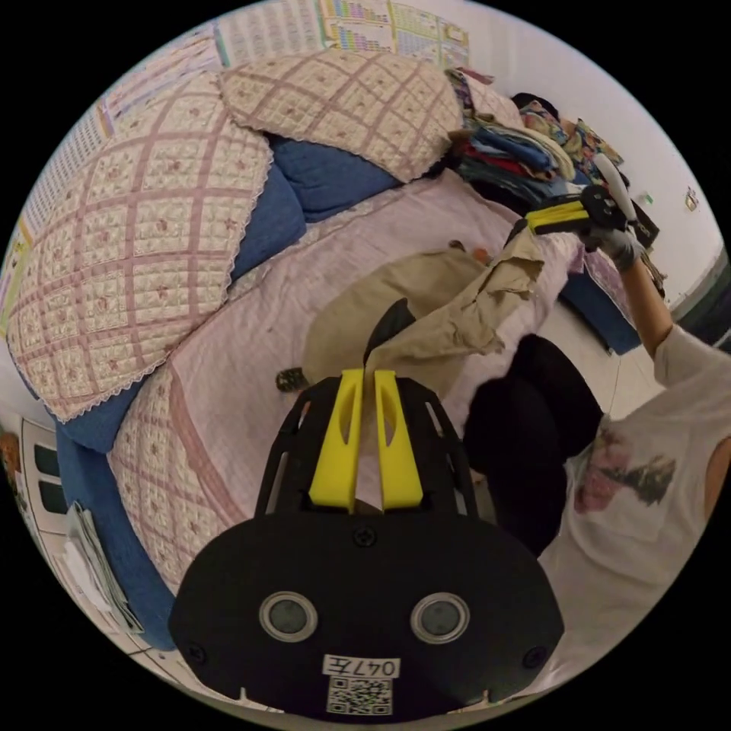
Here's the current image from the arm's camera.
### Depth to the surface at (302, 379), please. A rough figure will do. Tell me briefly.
That's 50 cm.

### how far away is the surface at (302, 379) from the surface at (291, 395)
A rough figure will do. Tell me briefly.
About 5 cm.

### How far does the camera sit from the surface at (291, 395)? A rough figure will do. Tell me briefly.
Estimated at 49 cm.

